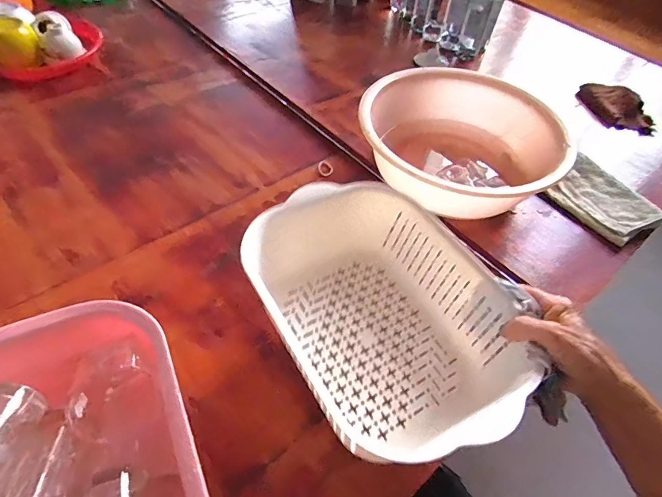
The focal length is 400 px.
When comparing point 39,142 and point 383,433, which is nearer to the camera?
point 383,433

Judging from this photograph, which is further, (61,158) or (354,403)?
(61,158)

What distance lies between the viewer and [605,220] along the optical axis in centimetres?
62.9

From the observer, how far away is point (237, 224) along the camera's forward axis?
62.7cm

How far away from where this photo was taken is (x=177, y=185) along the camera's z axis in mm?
677

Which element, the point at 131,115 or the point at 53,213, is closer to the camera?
the point at 53,213

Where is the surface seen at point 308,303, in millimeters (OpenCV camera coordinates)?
(-27, 67, 487)

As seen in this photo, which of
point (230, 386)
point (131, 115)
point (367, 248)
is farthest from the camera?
point (131, 115)

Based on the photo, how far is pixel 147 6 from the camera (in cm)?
108.8

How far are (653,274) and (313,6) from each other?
141.9 centimetres

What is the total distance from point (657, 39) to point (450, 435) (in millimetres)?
2183

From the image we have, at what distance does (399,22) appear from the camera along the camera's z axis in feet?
3.60

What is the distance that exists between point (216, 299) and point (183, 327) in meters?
0.05

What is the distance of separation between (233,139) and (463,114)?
43.5cm

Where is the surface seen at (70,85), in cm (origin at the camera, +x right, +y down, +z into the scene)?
(-53.4, -33.3, 83.5)

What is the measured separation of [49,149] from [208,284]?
417 mm

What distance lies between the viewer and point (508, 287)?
1.335ft

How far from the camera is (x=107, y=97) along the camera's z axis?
81.2 centimetres

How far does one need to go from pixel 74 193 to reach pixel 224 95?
34.0cm

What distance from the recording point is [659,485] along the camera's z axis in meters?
0.33

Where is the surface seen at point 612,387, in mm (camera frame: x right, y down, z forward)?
(239, 118, 338)

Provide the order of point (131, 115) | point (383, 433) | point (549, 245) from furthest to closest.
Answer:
point (131, 115) > point (549, 245) > point (383, 433)

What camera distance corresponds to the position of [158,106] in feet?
2.60
